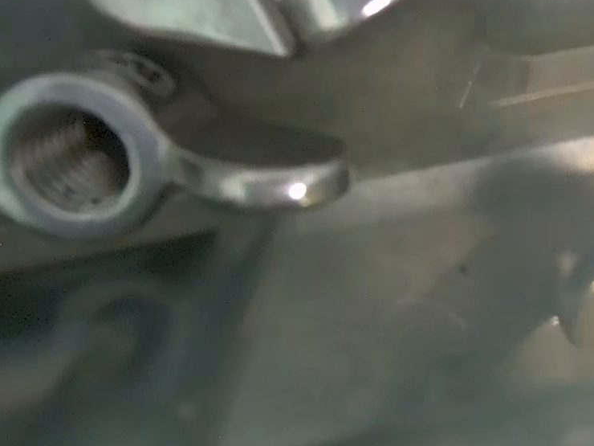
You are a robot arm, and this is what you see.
> The spot at (43,358) or the spot at (530,173), which one's closer?
the spot at (43,358)
> Can you tell how far the spot at (538,38) is from the camera?
0.068m
> I'd like the distance from the camera to the spot at (467,49).
0.070m
> How far off is the spot at (43,358) from the spot at (538,38)?
0.064m
> Checking: how far is the spot at (466,69) from my camera right now?
0.071m
